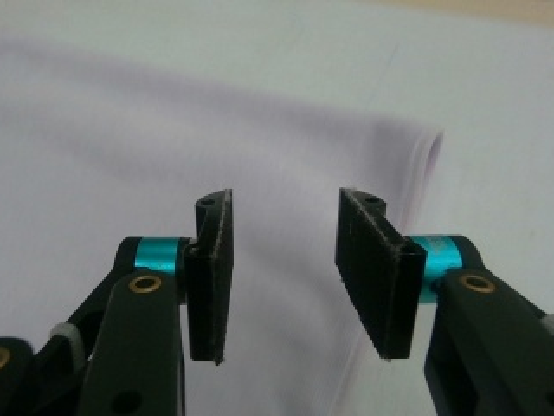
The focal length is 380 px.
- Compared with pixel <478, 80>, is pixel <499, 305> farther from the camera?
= No.
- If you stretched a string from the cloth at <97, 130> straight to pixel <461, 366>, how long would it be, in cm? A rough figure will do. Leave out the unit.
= 24
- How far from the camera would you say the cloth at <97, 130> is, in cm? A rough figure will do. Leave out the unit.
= 24
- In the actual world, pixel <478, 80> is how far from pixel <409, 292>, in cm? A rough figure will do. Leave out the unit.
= 21
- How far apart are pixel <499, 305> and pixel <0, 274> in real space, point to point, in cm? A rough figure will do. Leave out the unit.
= 22
